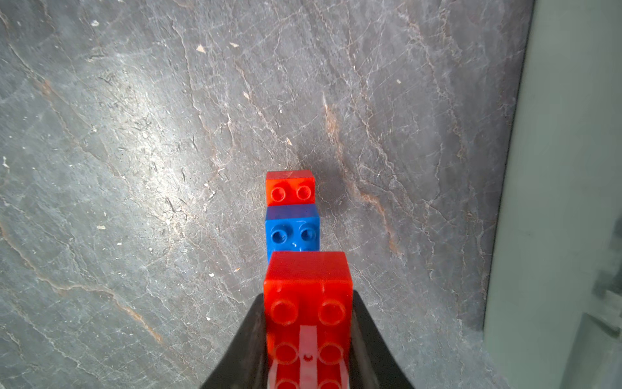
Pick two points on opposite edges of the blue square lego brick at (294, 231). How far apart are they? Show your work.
Real span: about 3.2 cm
Edge pixels: (266, 234), (319, 230)
Apparent span = sqrt((319 - 266)^2 + (234 - 230)^2) = 53 px
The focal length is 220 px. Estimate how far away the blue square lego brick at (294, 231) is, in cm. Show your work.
Distance from the camera = focal length * real span / apparent span = 220 * 3.2 / 53 = 13.3 cm
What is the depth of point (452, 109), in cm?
19.6
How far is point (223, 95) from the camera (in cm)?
16.9
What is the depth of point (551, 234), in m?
0.184
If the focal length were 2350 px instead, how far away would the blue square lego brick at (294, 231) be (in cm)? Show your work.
Distance from the camera = focal length * real span / apparent span = 2350 * 3.2 / 53 = 141.9 cm
